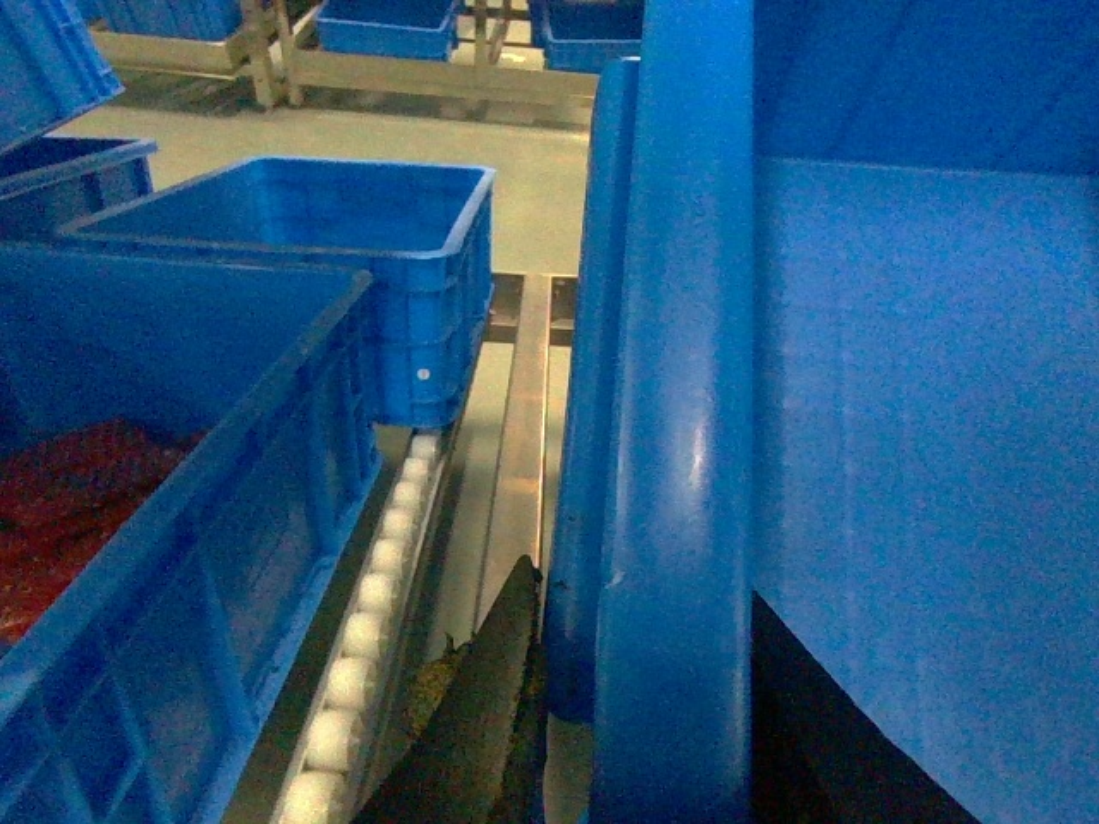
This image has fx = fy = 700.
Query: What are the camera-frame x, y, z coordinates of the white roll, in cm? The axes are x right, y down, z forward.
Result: (-12.6, 17.3, 37.8)
